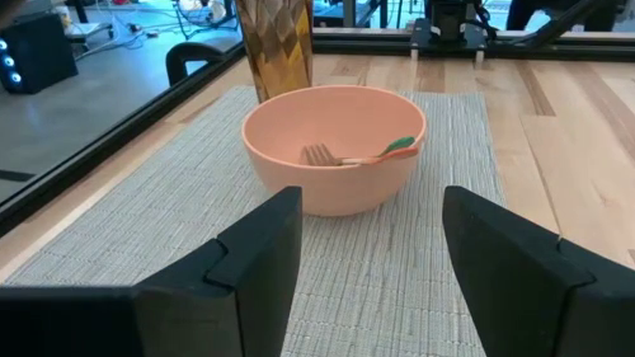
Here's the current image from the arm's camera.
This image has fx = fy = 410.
the green utensil along-axis distance ahead of gripper	19 cm
the bowl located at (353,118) along-axis distance ahead of gripper	28 cm
sideways offset of the green utensil from fingertips	Right by 4 cm
